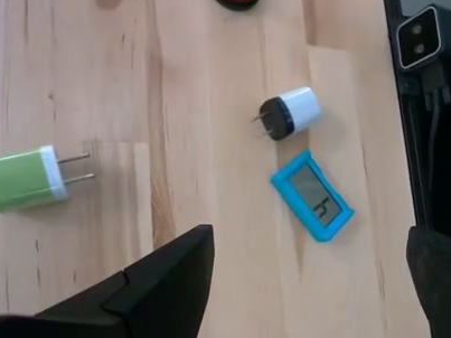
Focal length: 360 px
A laser rangefinder at the camera fires one pulse that strikes both the blue digital clock and the green-and-white plug adapter. Does the reflection off the blue digital clock come back earlier? Answer: No.
After a quarter turn counterclockwise, is the blue digital clock above or below the green-and-white plug adapter? Answer: Above.
If the camera image were accidentally flipped horizontally once, which side of the gripper would the green-and-white plug adapter be on, right or left? Answer: Right.
If they were matching objects, which would take up fewer pixels in this wrist-camera shot, the green-and-white plug adapter or the blue digital clock? Answer: The blue digital clock.
